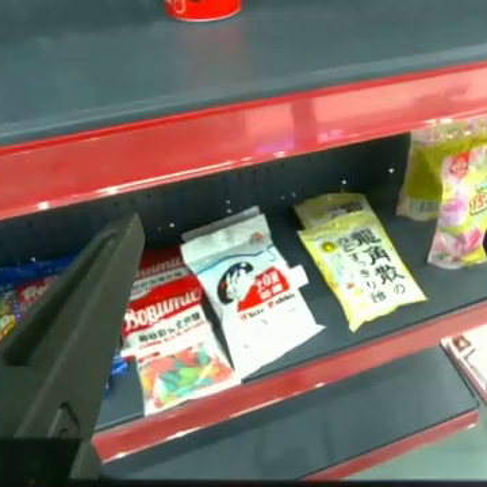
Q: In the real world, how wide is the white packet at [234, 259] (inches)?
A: 4.8 in
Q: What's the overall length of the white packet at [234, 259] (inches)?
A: 8.4 in
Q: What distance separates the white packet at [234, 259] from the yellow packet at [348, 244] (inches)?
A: 7.3 in
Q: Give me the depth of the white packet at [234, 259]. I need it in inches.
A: 26.3 in
